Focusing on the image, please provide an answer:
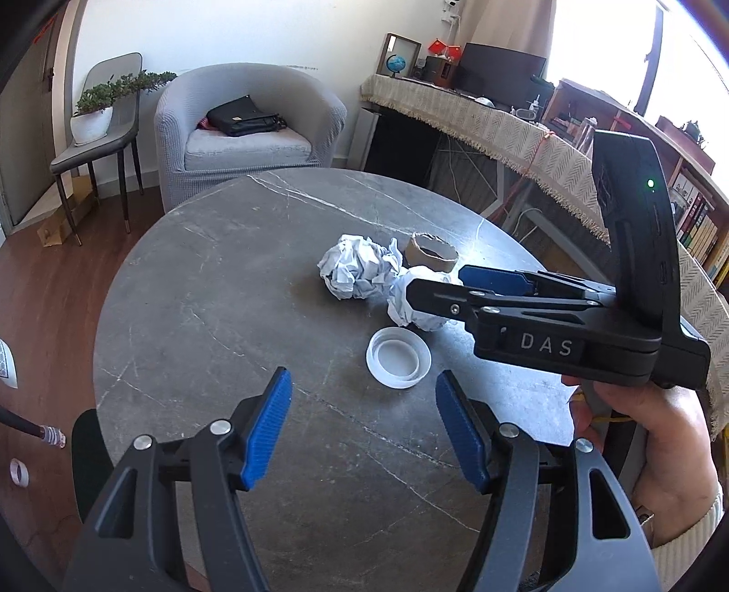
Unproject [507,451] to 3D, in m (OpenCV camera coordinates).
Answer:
(0.043, 0.044, 0.065)

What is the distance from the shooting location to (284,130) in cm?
100.5

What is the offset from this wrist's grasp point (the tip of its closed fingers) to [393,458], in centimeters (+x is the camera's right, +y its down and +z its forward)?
(1.7, 4.9, 0.1)

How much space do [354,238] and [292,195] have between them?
0.14 m

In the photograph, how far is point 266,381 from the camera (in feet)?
0.48

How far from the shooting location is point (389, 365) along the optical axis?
0.17 metres

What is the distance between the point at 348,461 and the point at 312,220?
21.7 centimetres

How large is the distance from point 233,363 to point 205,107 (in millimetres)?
1348

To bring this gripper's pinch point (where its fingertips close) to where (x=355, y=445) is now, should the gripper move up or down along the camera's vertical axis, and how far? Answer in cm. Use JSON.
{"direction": "down", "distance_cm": 4.0}

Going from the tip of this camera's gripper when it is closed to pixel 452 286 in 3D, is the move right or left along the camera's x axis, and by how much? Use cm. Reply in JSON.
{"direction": "right", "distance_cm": 4.7}

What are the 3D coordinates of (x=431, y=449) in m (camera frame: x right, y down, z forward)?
(0.039, 0.083, 0.139)

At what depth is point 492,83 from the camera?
1019 millimetres

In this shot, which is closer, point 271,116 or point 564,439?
point 564,439

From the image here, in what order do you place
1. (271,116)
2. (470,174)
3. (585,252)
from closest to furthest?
(585,252), (271,116), (470,174)

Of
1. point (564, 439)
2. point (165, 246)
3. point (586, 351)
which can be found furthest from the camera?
point (165, 246)

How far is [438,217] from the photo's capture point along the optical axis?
34.2 centimetres

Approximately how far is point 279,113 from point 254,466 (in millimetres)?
1360

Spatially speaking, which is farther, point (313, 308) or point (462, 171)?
point (462, 171)

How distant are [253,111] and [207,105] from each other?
0.784 ft

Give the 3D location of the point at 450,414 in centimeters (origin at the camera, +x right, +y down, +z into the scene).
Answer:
(3.4, 4.3, 9.7)

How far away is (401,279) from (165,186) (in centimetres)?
100.0

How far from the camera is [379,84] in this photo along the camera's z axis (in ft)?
4.00

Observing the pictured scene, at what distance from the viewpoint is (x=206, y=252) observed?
0.20 m

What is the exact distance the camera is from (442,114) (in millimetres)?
946

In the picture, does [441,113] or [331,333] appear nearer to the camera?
[331,333]

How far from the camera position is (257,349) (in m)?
0.16

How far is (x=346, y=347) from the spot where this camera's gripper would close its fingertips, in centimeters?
4.6
